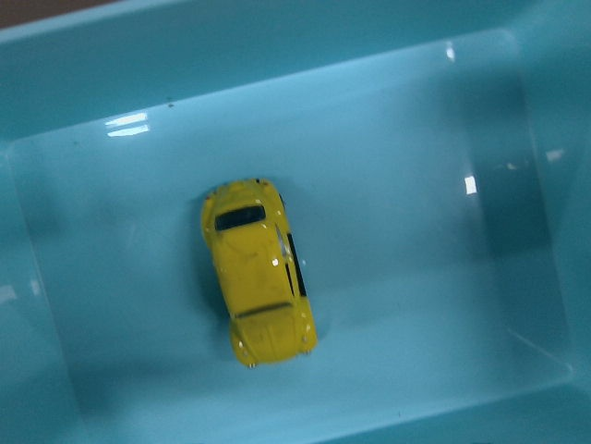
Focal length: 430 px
How wide is the yellow beetle toy car from the gripper's point of view? (Unit: inches) Tell me briefly. Looks like 1.7 inches.
how long the yellow beetle toy car in real life
(Unit: inches) Tell me briefly. 4.0 inches.
Estimate how far from the lens the yellow beetle toy car is. (Unit: inches) Tell me briefly. Depth: 8.7 inches.
